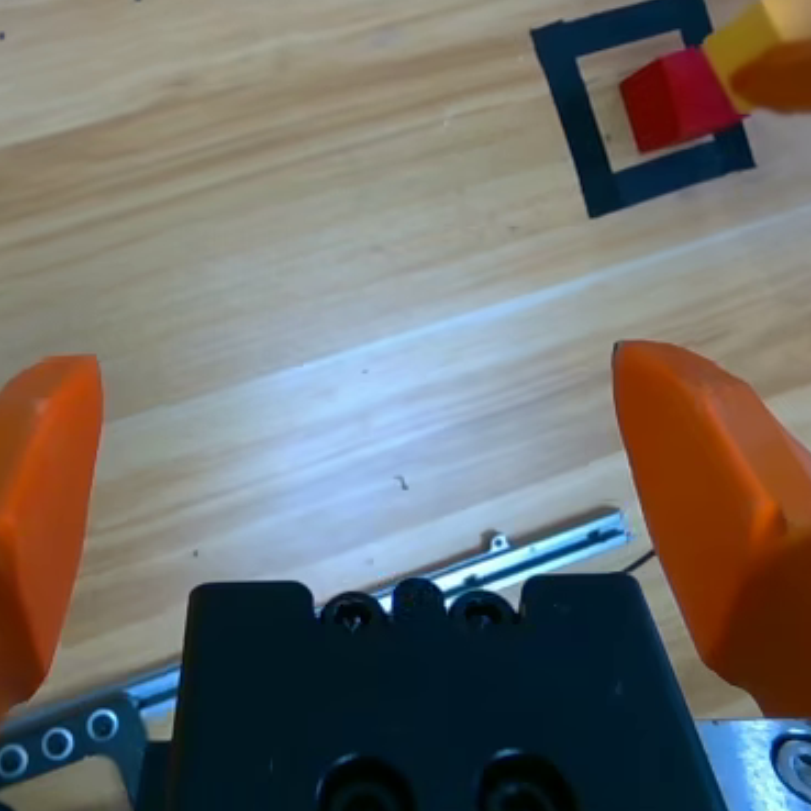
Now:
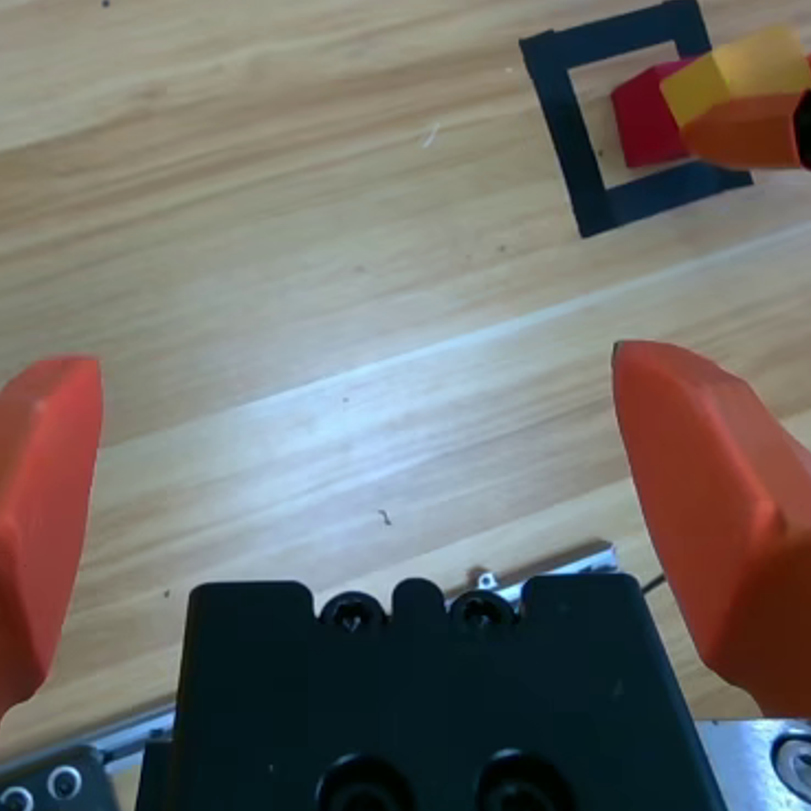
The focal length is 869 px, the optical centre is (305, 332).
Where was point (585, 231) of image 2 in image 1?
[593, 212]
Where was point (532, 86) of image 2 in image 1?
[543, 74]
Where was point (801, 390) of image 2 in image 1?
[802, 364]
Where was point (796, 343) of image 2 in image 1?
[798, 320]
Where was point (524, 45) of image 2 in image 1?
[535, 34]
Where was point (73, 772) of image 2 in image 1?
[111, 715]
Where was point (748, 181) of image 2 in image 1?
[751, 163]
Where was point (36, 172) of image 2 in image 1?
[74, 156]
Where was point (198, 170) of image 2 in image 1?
[226, 154]
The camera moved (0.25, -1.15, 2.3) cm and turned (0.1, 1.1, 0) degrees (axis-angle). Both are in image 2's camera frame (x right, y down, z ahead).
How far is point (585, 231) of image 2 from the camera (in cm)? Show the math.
Match in image 1: (593, 212)
Lens distortion: small
Corrected for the turn = (593, 212) rotated by (-0.1, -1.1, 0) degrees = (575, 214)
Parallax in y = 214 − 231 = -17 px
Pixels from centre = 214 − 332 = -118 px
Depth = (focal length × move down − pixels from centre × move ahead) / parallax = (869 × (-1.15) − (-118) × 2.3) / (-17) = (-999.35 − (-271.4)) / (-17) = -727.95 / (-17) = 42.8 cm
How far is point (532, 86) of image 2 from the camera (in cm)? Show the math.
Match in image 1: (543, 74)
Lens distortion: small
Corrected for the turn = (543, 74) rotated by (-0.1, -1.1, 0) degrees = (525, 77)
Parallax in y = 77 − 86 = -9 px, too small to triangulate
Estimated depth ≈ 42.5 cm
